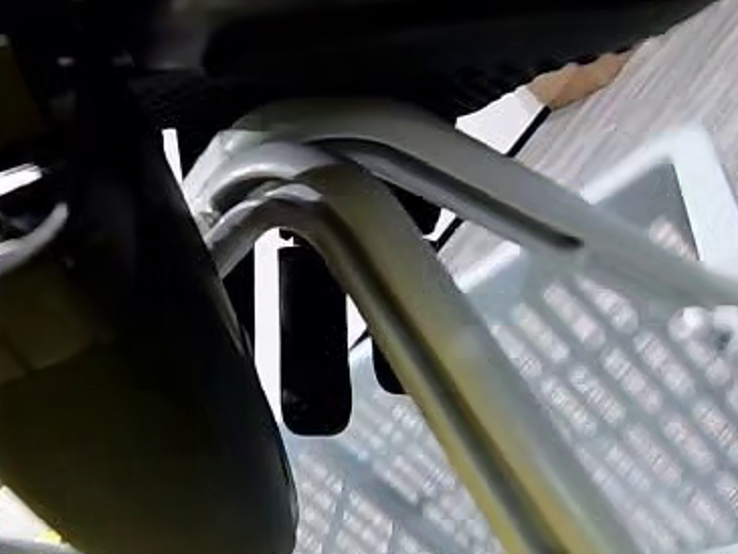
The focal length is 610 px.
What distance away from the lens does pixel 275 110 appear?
0.075 meters

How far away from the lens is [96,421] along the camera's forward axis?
0.060m

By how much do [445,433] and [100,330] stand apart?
0.158 feet

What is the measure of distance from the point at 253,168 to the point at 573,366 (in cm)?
25.4

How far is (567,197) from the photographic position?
0.347 feet

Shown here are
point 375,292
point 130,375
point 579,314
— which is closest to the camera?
point 130,375

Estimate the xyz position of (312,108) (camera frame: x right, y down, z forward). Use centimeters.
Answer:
(-0.7, -2.0, 7.5)

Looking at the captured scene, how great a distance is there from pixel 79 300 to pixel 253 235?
0.097 feet

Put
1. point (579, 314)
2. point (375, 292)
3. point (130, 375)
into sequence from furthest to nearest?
point (579, 314)
point (375, 292)
point (130, 375)

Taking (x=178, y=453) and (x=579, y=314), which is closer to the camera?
(x=178, y=453)

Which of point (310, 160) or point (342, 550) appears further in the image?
point (342, 550)

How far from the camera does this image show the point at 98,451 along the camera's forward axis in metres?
0.063

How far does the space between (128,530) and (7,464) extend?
0.057 ft

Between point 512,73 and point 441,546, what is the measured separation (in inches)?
15.05

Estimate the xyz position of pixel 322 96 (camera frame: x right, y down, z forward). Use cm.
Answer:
(-0.6, -2.1, 7.3)

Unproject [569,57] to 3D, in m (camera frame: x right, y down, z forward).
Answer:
(0.020, -0.023, 0.071)

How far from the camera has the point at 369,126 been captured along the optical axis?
3.02 inches

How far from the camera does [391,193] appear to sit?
8.2cm

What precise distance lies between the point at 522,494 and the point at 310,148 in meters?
0.054

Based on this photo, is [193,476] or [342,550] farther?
[342,550]

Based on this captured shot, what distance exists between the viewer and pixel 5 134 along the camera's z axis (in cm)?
5.5

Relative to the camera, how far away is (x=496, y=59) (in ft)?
0.221

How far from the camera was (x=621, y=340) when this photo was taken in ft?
0.963
